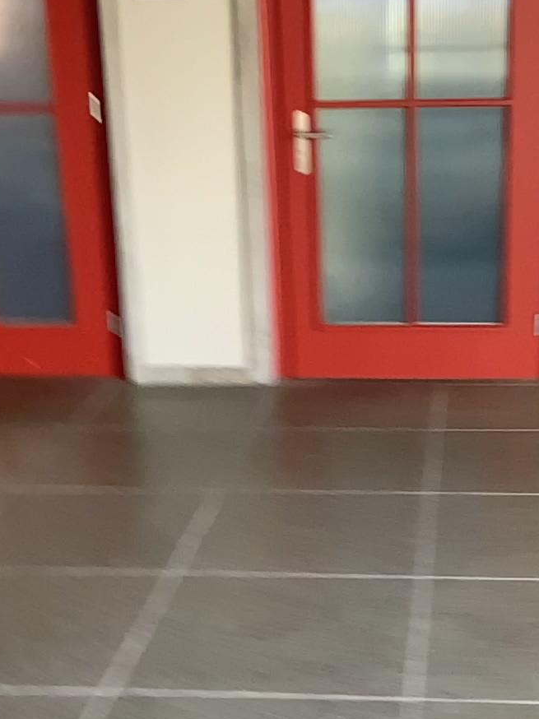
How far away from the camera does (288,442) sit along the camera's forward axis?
15.4 ft

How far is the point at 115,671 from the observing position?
3043 millimetres

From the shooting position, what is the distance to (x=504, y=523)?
382cm

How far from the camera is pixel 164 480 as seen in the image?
4345 millimetres

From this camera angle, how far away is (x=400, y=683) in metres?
2.91

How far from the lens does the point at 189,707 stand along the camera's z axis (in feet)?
9.35
